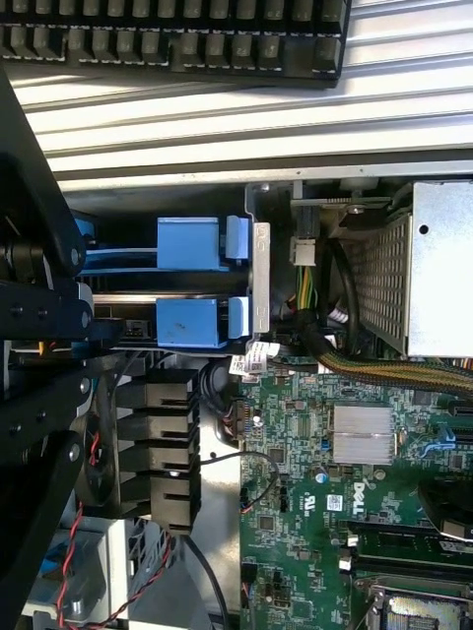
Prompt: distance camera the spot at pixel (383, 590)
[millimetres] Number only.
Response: 301

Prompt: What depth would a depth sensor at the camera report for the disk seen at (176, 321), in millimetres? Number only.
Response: 165

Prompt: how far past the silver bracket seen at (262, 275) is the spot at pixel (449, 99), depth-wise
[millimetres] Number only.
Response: 125

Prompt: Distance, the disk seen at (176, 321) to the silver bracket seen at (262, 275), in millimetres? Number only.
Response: 41

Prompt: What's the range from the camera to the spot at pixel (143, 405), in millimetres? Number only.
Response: 238

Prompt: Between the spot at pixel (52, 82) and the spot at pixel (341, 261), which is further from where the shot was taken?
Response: spot at pixel (52, 82)

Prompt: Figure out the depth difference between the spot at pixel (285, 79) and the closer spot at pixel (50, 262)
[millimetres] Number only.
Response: 184

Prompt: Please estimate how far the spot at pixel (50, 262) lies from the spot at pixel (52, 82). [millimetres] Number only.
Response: 318

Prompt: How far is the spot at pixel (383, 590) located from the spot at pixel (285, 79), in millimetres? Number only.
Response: 398

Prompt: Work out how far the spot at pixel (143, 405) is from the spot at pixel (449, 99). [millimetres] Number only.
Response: 307

